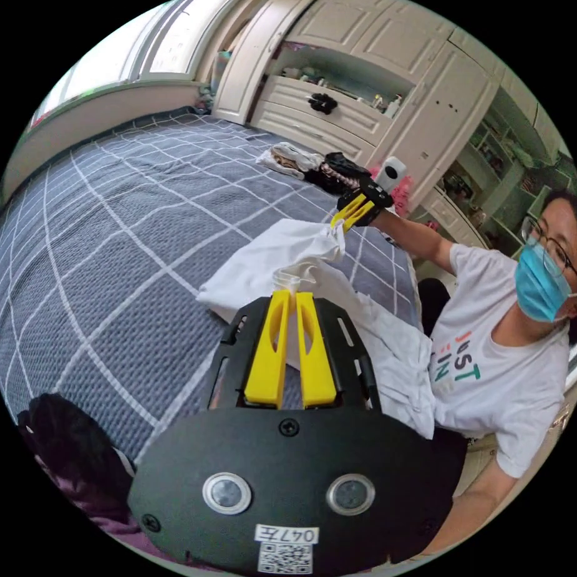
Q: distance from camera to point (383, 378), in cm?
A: 28.1 centimeters
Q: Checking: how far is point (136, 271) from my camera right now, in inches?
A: 9.2 inches
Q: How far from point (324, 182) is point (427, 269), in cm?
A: 155.6 centimeters
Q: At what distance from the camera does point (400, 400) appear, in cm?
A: 25.3 centimeters
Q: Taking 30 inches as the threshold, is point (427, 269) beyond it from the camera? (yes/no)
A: Yes
